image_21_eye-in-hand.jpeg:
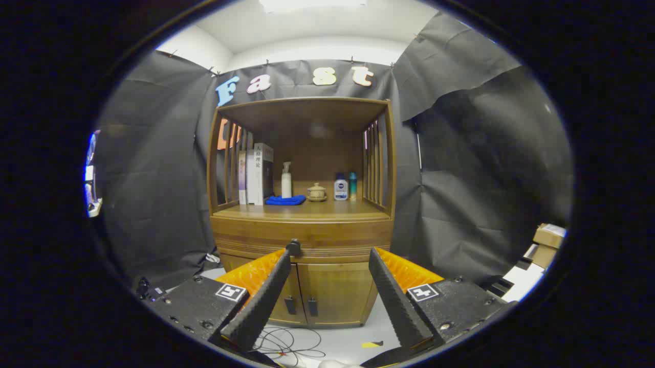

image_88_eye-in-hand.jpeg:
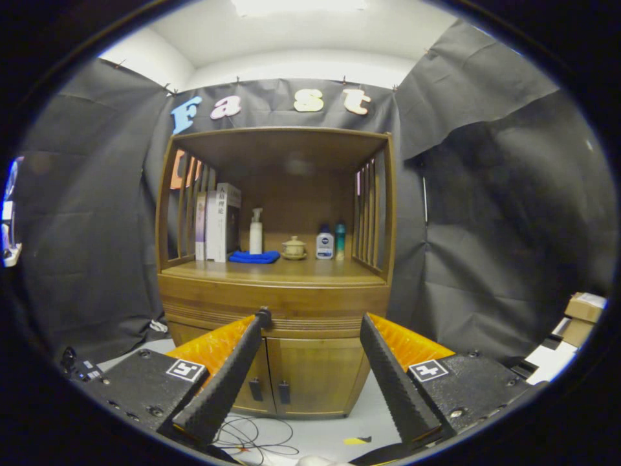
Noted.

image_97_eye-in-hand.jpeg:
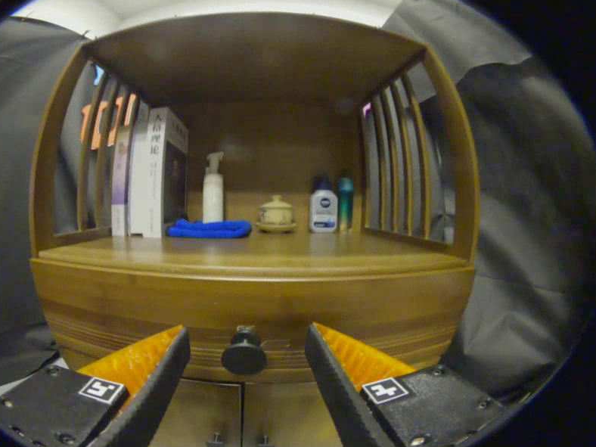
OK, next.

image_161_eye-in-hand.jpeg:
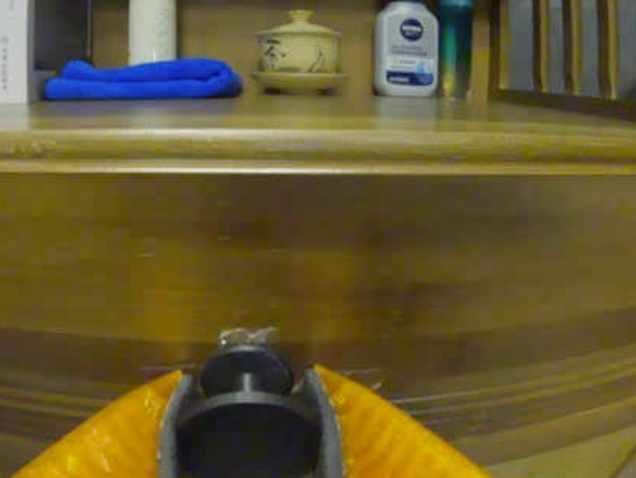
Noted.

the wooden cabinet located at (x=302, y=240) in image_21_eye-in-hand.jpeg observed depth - 40.9 cm
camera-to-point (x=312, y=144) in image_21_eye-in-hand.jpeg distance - 73.9 cm
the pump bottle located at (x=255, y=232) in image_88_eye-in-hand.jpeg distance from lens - 70.5 cm
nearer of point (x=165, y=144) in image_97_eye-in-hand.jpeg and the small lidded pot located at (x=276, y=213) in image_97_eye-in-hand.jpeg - Point (x=165, y=144) in image_97_eye-in-hand.jpeg
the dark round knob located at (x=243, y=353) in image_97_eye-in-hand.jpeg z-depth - 15.7 cm
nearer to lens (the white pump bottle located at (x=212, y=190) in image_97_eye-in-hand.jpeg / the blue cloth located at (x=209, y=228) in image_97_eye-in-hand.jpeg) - The blue cloth
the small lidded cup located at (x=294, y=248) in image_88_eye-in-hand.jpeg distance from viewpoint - 67.9 cm
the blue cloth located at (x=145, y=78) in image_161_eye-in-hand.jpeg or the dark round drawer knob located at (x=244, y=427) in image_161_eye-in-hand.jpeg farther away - The blue cloth
